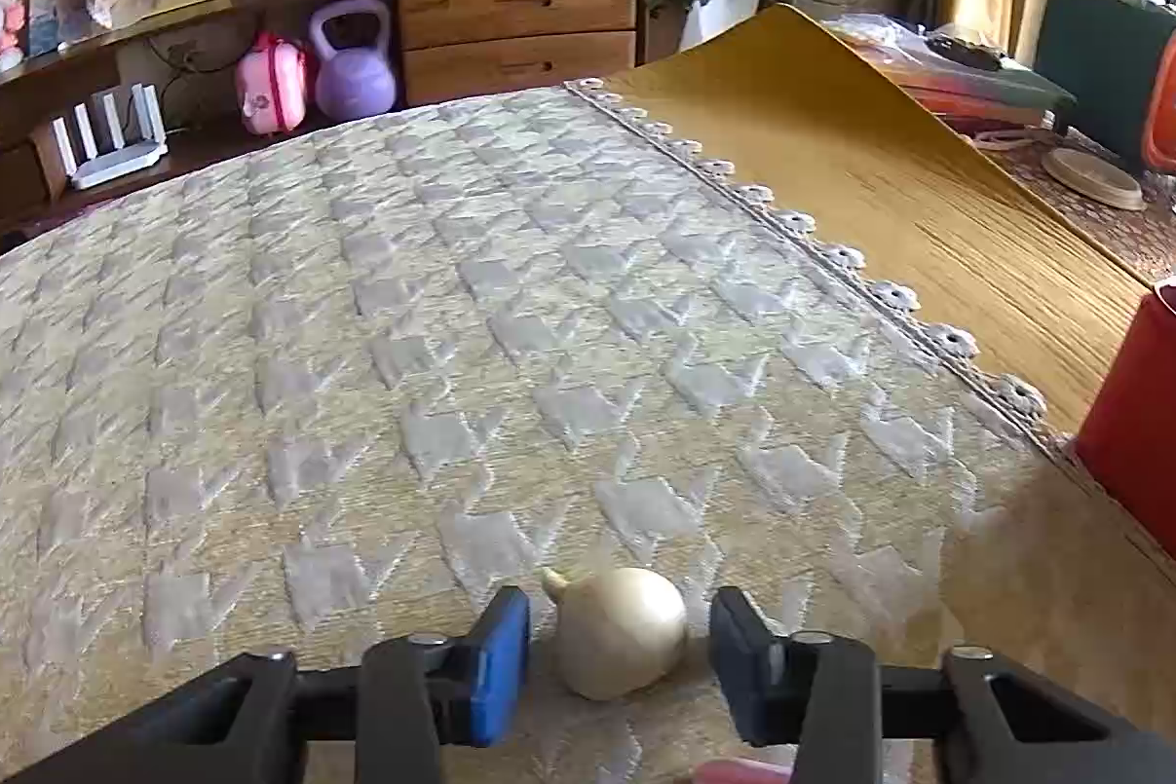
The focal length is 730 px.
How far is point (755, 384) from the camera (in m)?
0.238
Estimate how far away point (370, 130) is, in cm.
42.3
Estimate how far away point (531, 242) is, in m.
0.307
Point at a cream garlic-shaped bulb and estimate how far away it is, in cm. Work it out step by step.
Location: (620, 633)
Edges: (552, 636), (689, 631)
Size in pixels = sqrt((689 - 552)^2 + (636 - 631)^2) = 137 px
Real size ≈ 2.9 cm
Distance from the camera = focal length * real size / size in pixels = 730 * 2.9 / 137 = 15.5 cm
